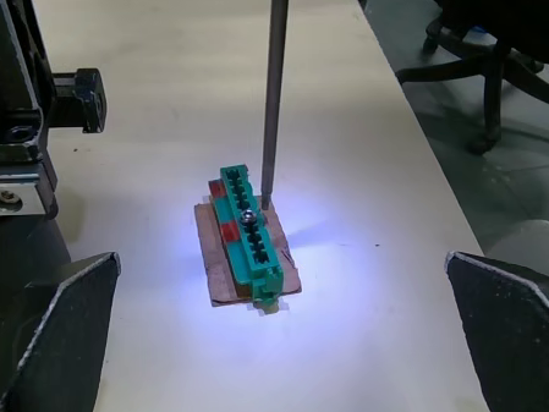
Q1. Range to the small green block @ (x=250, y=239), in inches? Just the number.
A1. 5.8

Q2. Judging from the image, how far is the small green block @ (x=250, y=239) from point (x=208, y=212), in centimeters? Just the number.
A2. 2.9

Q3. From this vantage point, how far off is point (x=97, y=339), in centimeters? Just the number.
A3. 8.8

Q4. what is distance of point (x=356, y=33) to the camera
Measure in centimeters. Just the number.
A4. 27.2

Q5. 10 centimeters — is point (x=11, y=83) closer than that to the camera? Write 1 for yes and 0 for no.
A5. 1

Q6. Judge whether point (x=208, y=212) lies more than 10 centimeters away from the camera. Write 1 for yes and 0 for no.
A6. 1

